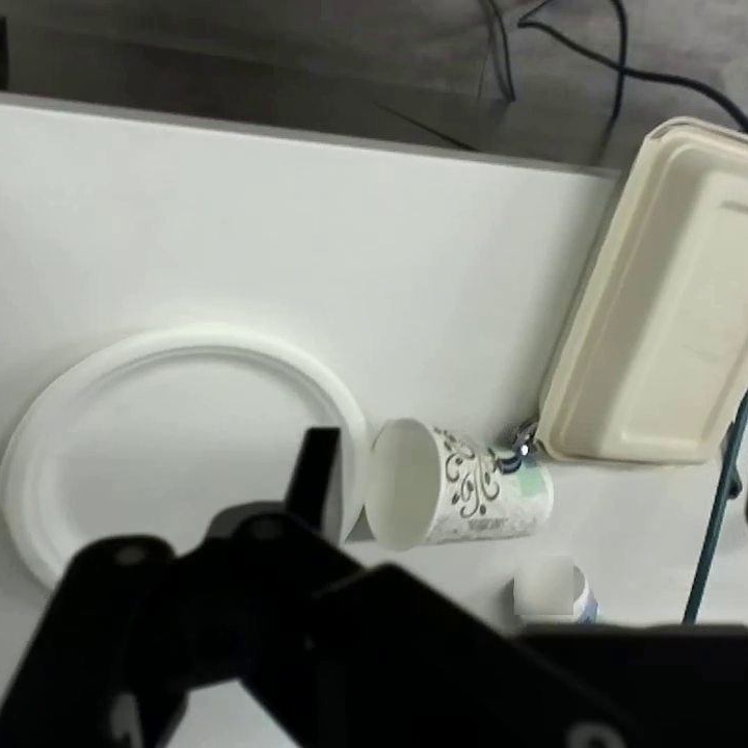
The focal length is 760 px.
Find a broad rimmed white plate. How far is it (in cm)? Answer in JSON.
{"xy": [157, 436], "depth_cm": 47.2}
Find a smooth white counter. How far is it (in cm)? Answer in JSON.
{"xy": [166, 244], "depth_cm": 42.2}
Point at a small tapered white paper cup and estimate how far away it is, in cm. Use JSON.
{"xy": [463, 487], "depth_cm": 48.2}
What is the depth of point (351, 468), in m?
0.520
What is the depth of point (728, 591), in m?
0.755
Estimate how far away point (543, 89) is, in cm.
125.0
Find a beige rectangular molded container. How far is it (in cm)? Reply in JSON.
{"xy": [686, 301], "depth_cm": 47.2}
